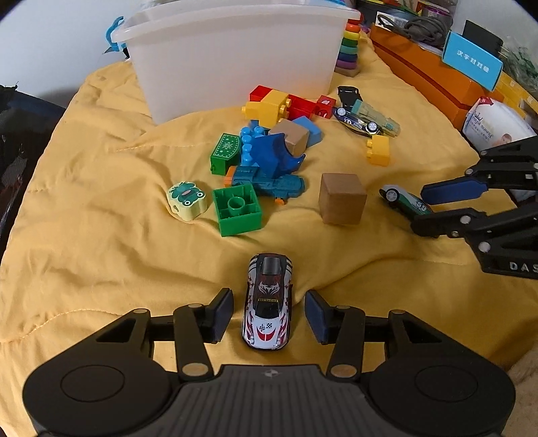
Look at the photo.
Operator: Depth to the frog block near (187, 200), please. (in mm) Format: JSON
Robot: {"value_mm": 176}
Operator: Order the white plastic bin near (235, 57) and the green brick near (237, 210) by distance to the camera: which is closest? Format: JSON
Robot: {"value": "green brick"}
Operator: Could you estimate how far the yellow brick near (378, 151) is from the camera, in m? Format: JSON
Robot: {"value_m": 0.21}
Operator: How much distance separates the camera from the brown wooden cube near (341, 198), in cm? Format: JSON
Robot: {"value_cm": 16}
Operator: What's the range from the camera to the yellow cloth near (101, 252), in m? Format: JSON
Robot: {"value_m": 0.16}
